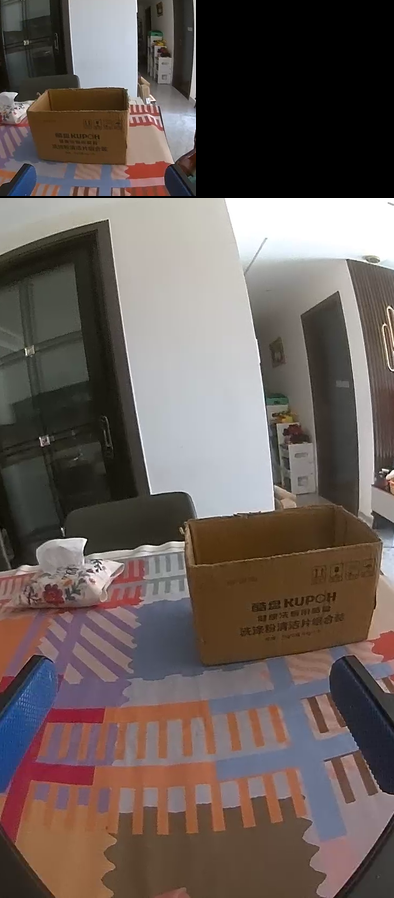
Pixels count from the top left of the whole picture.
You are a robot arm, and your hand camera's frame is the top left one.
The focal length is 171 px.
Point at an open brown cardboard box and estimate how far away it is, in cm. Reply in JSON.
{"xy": [80, 128], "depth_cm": 36.1}
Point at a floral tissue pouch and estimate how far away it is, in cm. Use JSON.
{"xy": [6, 113], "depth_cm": 59.6}
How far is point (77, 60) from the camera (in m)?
1.478
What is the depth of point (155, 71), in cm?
362.2
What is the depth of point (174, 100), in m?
2.628
